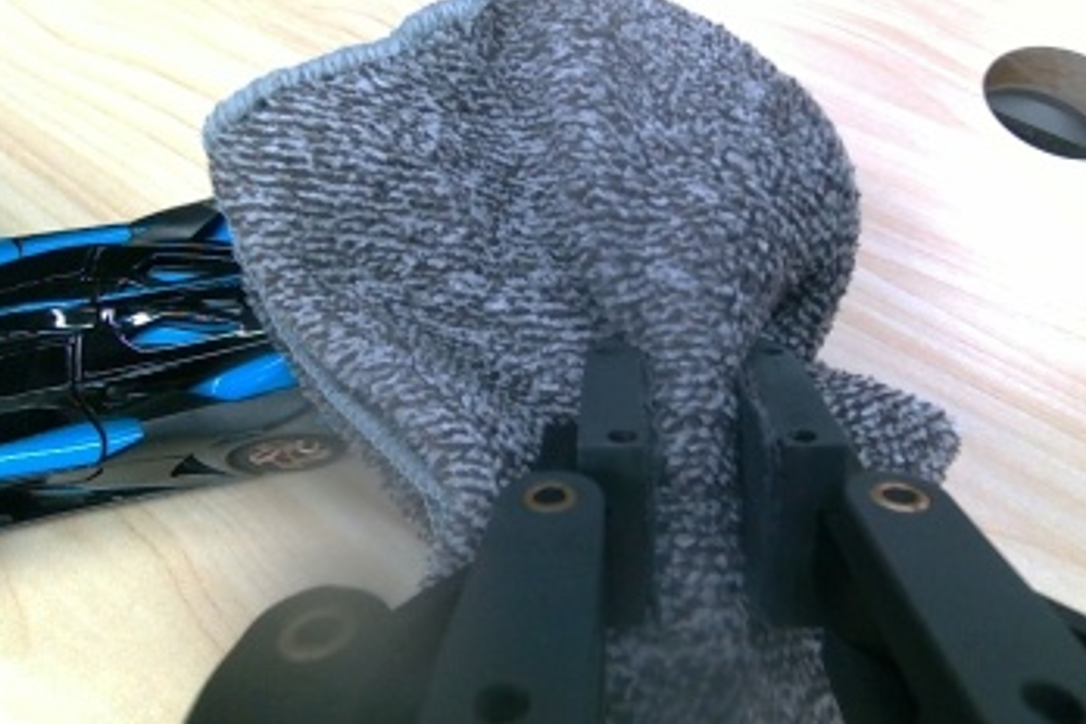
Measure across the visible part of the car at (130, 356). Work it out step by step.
Physical span ≈ 6.3 cm
Edges: (106, 225), (155, 492)
Span in pixels = √((155 − 106)² + (492 − 225)²) = 271 px
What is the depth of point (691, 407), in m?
0.090
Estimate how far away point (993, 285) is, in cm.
18.5
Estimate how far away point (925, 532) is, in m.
0.064
